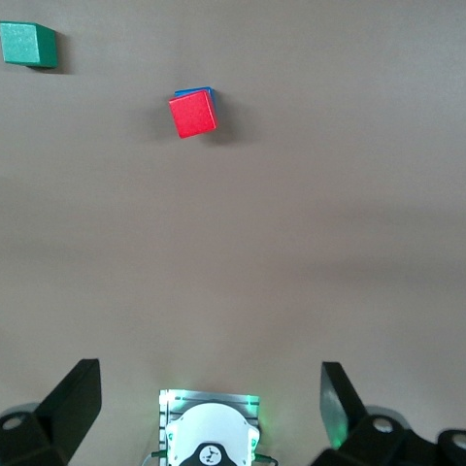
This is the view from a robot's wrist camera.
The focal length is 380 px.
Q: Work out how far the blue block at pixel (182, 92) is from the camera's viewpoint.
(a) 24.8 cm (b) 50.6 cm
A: b
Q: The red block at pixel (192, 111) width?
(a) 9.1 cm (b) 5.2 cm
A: b
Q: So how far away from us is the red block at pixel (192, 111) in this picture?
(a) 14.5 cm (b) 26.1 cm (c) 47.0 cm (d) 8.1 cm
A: c
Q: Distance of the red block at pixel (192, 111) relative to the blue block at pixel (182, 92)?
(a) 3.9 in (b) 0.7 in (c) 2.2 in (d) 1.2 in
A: c
